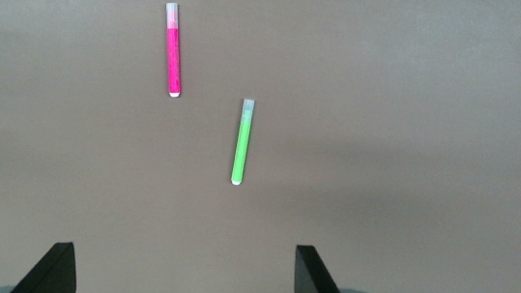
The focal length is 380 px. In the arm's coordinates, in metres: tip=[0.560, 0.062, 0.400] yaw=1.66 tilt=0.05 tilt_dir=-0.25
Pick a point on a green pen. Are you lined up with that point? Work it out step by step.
Green pen: at (248, 102)
Where the gripper would land: (208, 115)
Error right in the picture ≈ 0.060 m
Error up in the picture ≈ 0.019 m
Picture right, in the arm's axes = (cos(yaw), sin(yaw)) = (cos(1.66), sin(1.66)) = (-0.089, 0.996)
Picture up, in the arm's axes = (-sin(yaw), cos(yaw)) = (-0.996, -0.089)
Move = error right * picture right + error up * picture up = 0.060 * (-0.089, 0.996) + 0.019 * (-0.996, -0.089) = (-0.024, 0.058) m
Target = tip + move = (0.560, 0.062) + (-0.024, 0.058) = (0.536, 0.120) m
Length of the move = sqrt((-0.024)^2 + 0.058^2) = 0.063 m
Lined up (within 0.02 m)? 0.063 >= 0.02, so no
